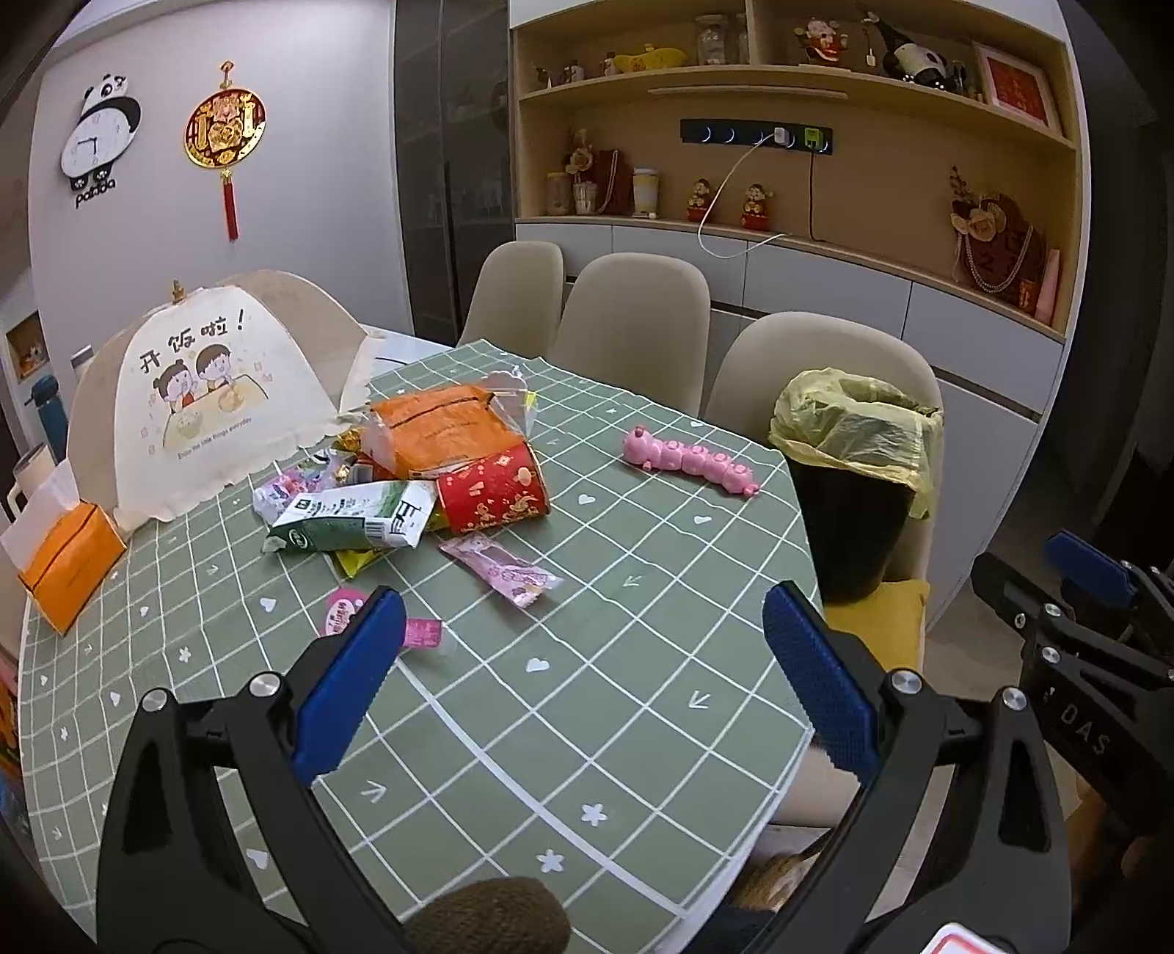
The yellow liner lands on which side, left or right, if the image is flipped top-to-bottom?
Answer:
right
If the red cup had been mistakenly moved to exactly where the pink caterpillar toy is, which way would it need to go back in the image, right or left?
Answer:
left
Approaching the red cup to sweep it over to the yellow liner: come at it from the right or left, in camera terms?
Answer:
left
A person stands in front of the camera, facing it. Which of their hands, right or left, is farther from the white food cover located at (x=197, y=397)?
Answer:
left
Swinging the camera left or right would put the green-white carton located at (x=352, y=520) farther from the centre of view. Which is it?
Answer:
right
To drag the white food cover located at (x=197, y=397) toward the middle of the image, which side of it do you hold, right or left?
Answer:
right
